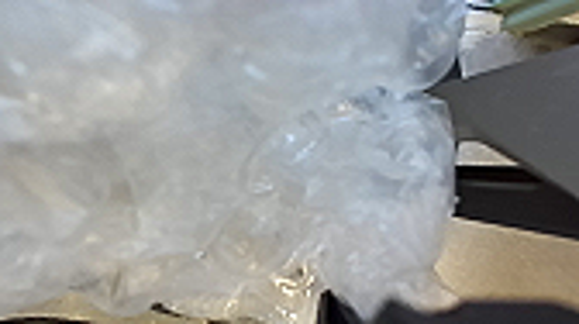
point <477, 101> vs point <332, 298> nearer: Point <332, 298>
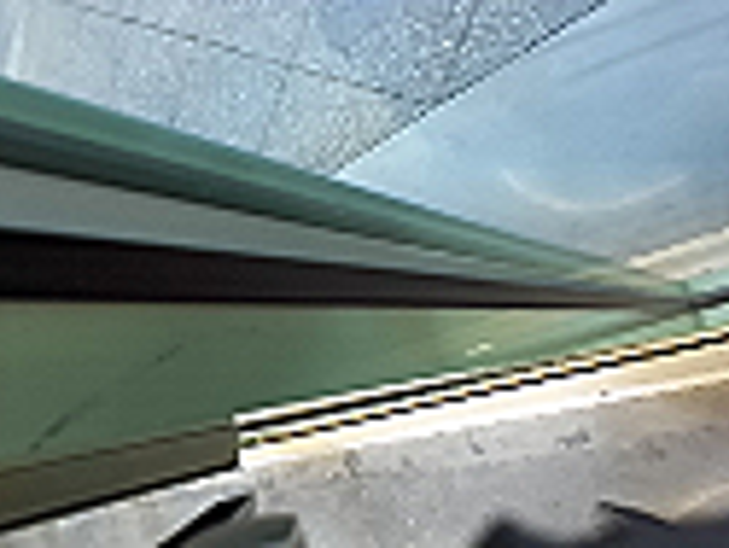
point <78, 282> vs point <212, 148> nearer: Point <78, 282>
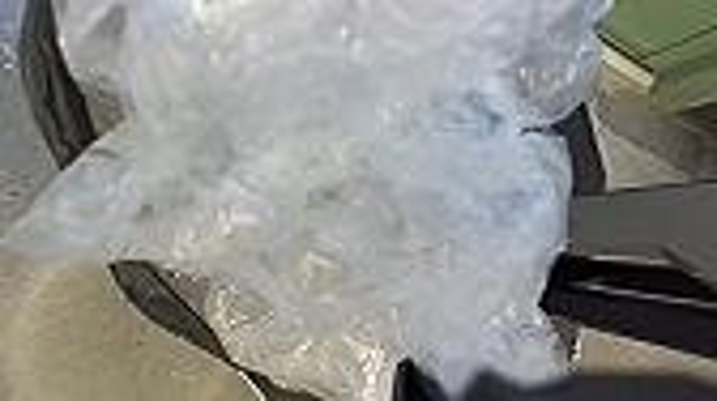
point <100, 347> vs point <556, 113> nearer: Point <556, 113>
